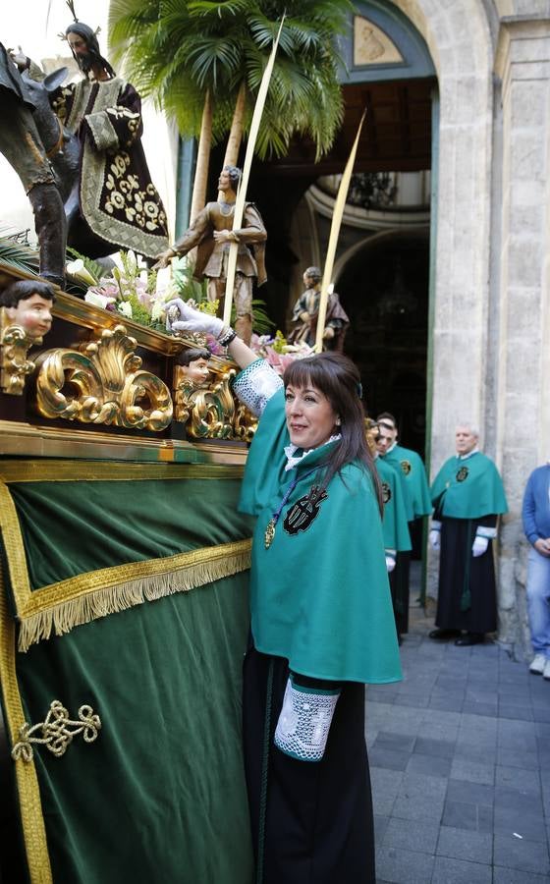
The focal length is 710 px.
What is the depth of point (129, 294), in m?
2.13
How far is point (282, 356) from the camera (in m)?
3.32
